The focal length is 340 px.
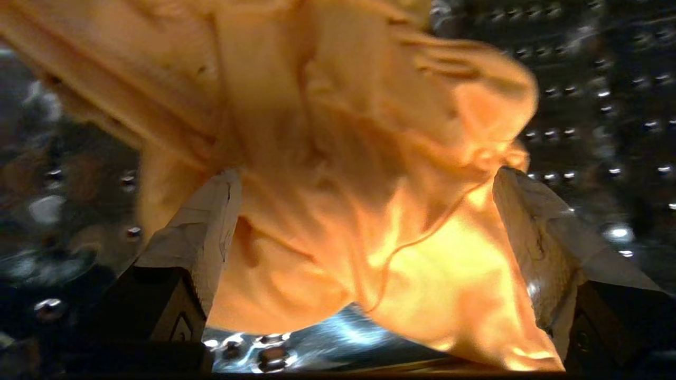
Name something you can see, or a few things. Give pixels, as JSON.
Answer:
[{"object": "laundry", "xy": [338, 174]}, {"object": "perforated metal drum", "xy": [607, 95]}]

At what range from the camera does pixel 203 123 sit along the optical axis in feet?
0.502

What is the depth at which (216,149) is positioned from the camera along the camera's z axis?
14.9 cm
